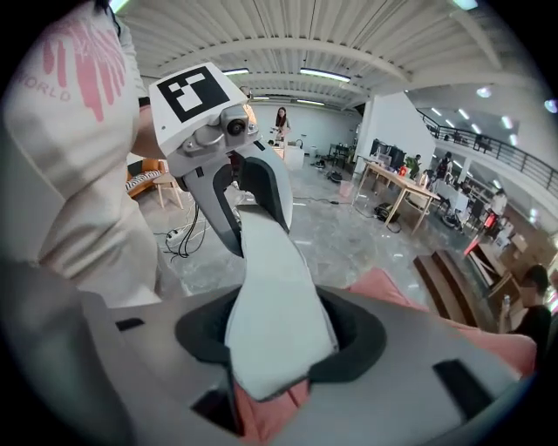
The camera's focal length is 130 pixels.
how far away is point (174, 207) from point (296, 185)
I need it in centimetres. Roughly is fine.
about 208 centimetres
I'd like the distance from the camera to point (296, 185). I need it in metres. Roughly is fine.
about 2.49 metres
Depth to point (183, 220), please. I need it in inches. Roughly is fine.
about 53 inches
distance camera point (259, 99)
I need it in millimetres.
about 3659 millimetres
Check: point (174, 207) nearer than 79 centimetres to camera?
no
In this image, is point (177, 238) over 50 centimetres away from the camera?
yes
